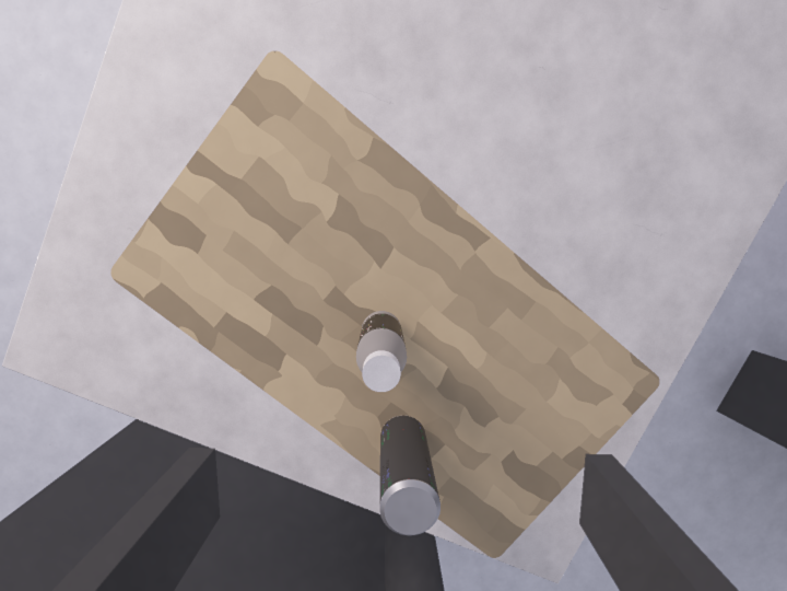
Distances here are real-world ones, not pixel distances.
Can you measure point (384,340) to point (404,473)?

4.7 inches.

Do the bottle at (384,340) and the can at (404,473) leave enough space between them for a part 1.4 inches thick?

Yes.

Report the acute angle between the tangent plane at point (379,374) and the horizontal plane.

0°.

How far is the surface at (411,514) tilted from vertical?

90°.

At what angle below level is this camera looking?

81°.

